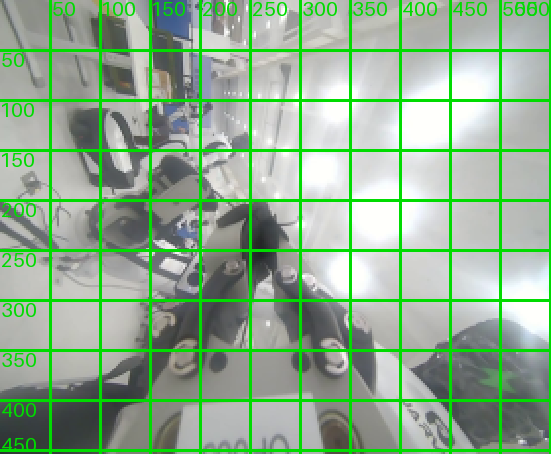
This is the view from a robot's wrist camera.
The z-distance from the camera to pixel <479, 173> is 263 centimetres.
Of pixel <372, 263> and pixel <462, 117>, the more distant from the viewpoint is pixel <372, 263>.
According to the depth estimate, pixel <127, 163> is 184 centimetres from the camera.
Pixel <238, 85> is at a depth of 733 centimetres.
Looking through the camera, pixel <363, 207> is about 403 centimetres away.
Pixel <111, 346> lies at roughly 210 centimetres from the camera.
